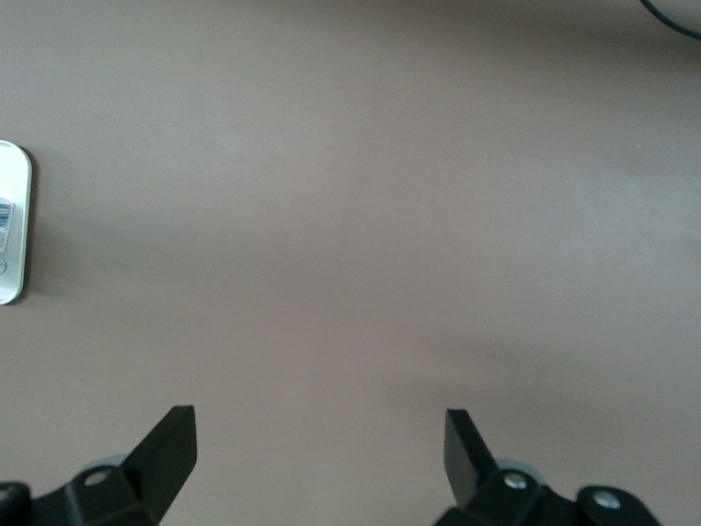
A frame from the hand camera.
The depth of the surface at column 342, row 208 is 56 centimetres.
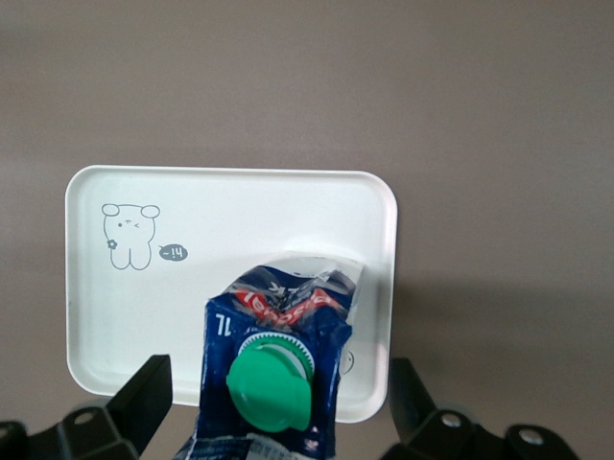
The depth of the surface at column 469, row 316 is 32 centimetres.
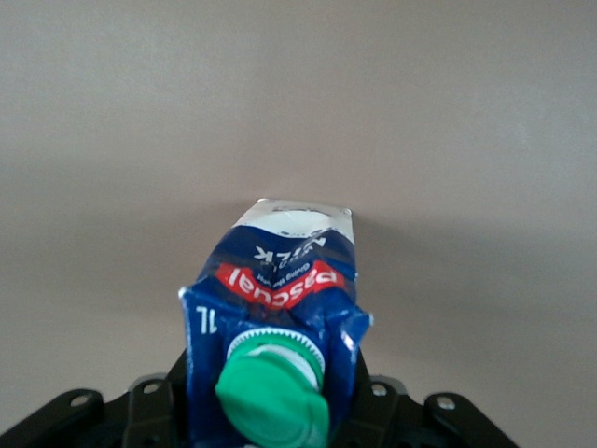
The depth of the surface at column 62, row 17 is 26 centimetres.
